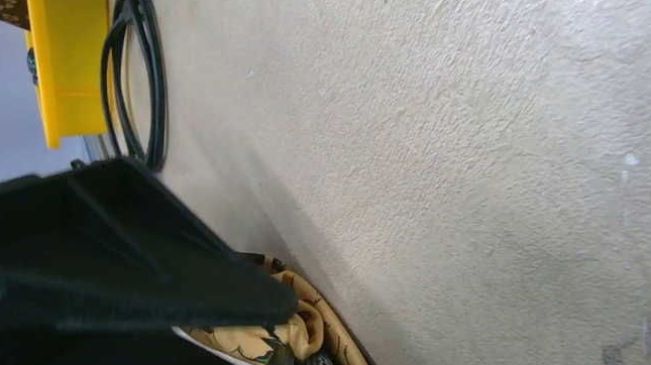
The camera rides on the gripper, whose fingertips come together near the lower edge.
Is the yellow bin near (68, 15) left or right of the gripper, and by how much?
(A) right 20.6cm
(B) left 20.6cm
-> B
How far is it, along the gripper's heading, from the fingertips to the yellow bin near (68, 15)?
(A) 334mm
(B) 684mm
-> A
